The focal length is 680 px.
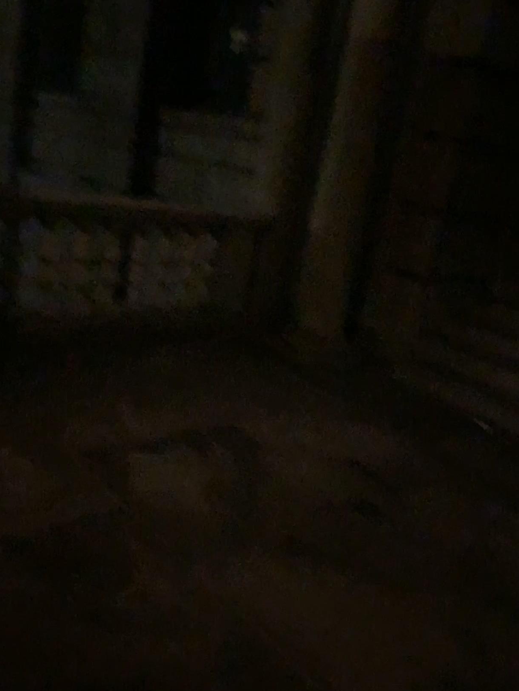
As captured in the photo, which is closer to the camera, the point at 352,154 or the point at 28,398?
the point at 28,398

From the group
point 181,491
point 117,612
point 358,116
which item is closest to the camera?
point 117,612

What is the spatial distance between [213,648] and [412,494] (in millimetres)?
1547

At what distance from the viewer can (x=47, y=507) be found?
2706 millimetres

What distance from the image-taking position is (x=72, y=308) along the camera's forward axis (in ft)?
14.8

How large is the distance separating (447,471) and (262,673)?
1.94m

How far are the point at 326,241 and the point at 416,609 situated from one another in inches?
119

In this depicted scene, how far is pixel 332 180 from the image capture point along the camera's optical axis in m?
4.85

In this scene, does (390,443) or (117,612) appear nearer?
(117,612)

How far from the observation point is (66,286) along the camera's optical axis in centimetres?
444

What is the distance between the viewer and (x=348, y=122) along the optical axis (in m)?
4.76

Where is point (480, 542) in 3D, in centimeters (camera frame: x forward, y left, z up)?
(303, -97, -87)

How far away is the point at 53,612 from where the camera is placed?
2133mm

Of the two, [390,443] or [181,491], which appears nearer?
[181,491]

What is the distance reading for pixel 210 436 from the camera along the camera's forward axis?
3.62m

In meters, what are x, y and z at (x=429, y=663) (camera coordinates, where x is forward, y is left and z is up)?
(2.20, -0.54, -1.02)

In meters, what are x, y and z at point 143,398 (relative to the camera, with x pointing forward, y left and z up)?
(3.96, 0.68, -0.31)

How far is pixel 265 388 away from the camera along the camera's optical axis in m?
4.49

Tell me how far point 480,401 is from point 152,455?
8.00ft

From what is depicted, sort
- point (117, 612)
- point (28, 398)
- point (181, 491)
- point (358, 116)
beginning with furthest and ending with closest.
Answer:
point (358, 116), point (28, 398), point (181, 491), point (117, 612)

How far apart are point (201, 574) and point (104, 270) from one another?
8.78 ft

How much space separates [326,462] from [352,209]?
2.08 m

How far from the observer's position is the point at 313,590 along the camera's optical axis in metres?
2.48
